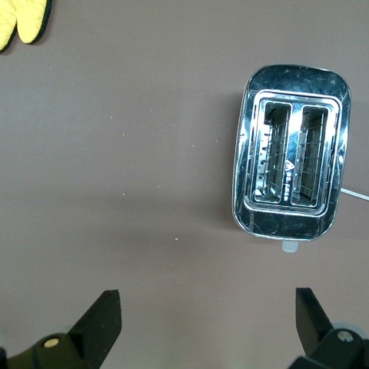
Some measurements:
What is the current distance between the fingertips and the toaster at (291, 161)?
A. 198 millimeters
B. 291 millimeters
B
